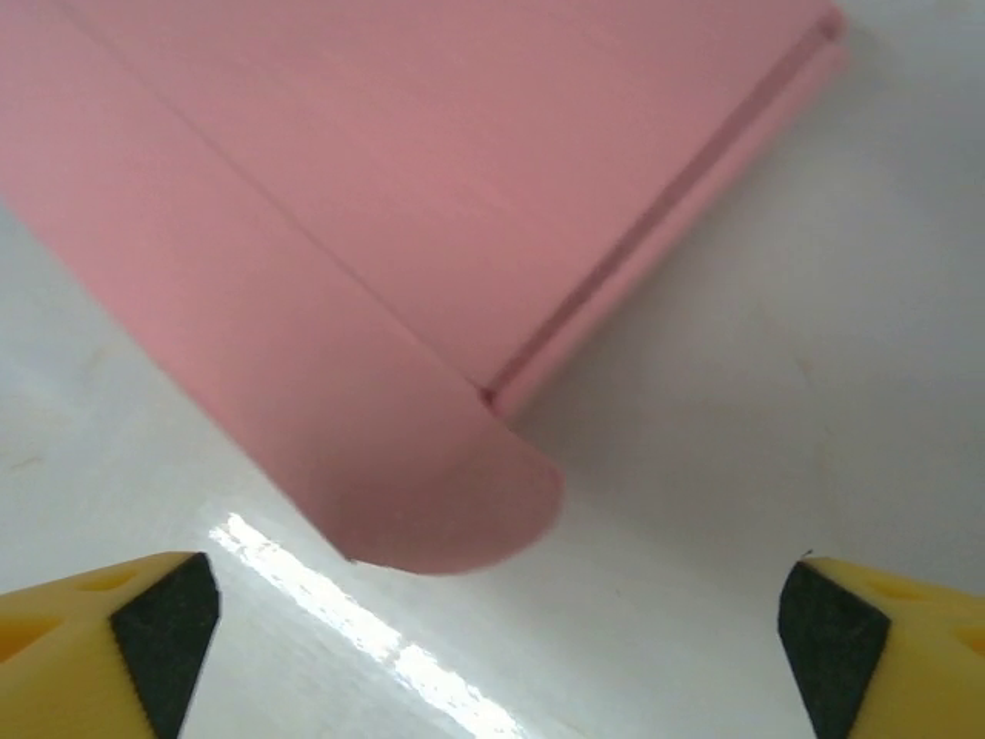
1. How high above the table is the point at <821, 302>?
0.0 cm.
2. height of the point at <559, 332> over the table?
4.0 cm.
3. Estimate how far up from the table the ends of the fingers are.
6.2 cm.
